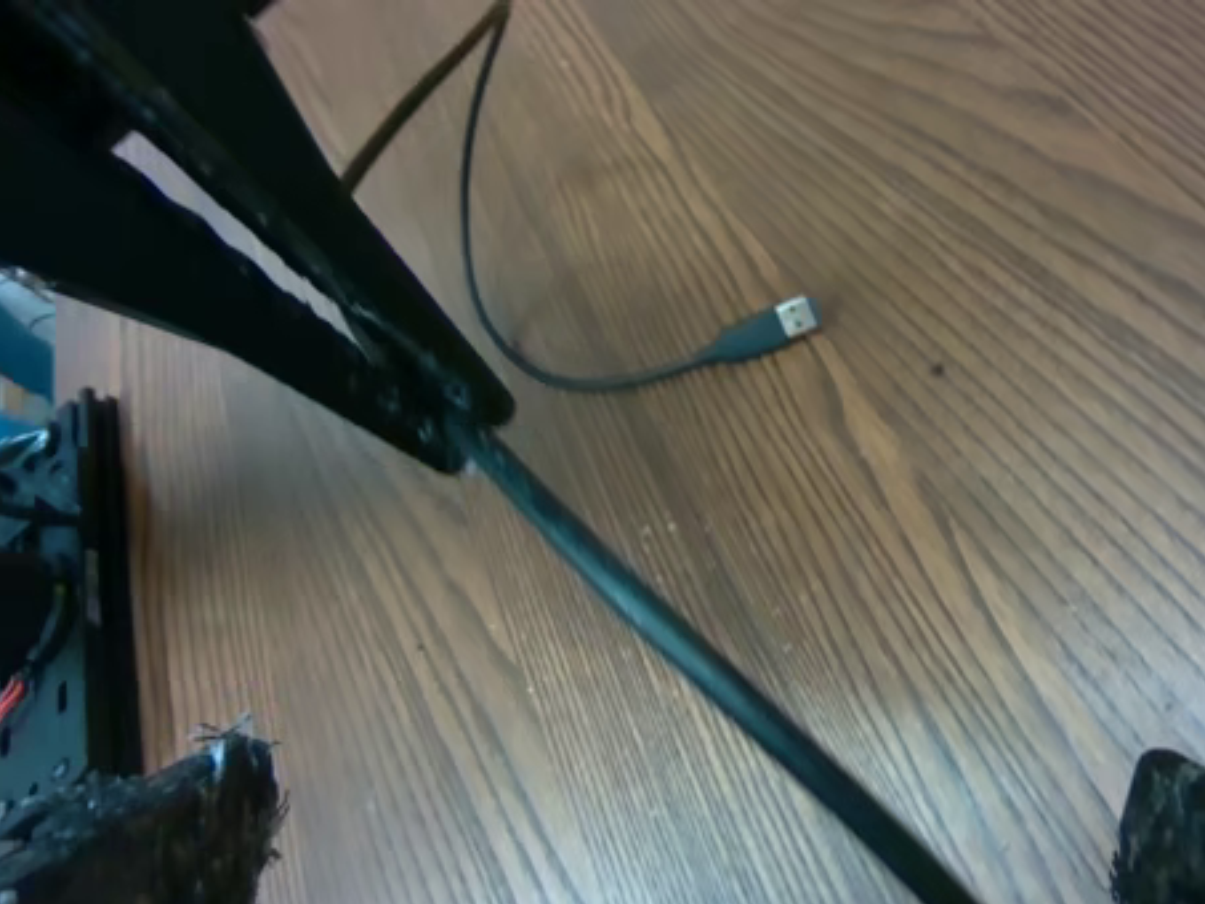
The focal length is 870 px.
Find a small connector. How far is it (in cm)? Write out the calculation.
Pixel: (783, 323)
Opposite edges: (703, 360), (815, 309)
Apparent size = √((815 − 703)² + (360 − 309)²) = 123 px
True size ≈ 4.7 cm
Distance from the camera = focal length × true size ÷ apparent size = 870 × 4.7 ÷ 123 = 33.2 cm
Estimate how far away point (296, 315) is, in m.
0.097
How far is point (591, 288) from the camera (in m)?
0.381
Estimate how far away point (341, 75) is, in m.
0.549
